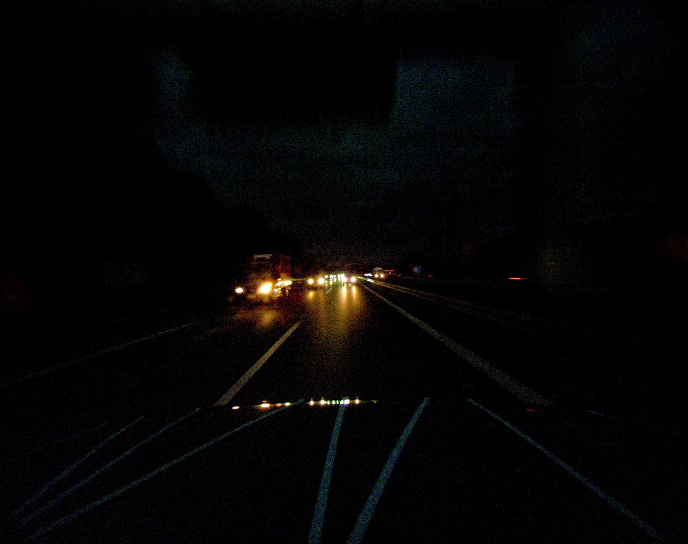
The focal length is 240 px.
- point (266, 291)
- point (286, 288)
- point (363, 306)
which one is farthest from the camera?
point (286, 288)

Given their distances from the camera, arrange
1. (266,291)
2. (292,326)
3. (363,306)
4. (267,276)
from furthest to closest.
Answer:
(267,276) > (266,291) > (363,306) > (292,326)

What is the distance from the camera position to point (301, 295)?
62.4 ft

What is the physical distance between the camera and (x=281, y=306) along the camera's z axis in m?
12.9

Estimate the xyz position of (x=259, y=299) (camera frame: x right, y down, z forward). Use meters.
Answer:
(-4.58, 1.46, 13.18)

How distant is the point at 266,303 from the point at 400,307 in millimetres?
7790

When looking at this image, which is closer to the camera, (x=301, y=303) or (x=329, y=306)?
(x=329, y=306)

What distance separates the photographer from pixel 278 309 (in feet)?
39.0

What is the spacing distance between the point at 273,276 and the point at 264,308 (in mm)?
2307

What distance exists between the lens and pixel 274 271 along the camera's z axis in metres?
14.6

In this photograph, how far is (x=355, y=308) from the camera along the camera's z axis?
37.9 ft

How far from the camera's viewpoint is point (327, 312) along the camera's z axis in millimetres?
10482

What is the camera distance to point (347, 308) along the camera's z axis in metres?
11.4

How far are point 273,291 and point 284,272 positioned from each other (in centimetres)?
266

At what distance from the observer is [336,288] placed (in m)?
25.5

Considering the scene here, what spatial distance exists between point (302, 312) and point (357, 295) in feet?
25.5

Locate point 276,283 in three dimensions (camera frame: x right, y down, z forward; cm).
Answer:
(-405, 67, 1473)

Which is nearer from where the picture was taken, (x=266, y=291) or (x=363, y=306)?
(x=363, y=306)

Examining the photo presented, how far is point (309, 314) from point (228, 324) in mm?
3061

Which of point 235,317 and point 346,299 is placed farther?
point 346,299

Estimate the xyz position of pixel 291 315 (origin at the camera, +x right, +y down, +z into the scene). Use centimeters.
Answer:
(-218, 179, 1008)

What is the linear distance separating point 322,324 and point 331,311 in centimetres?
268

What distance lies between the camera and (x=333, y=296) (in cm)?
1762
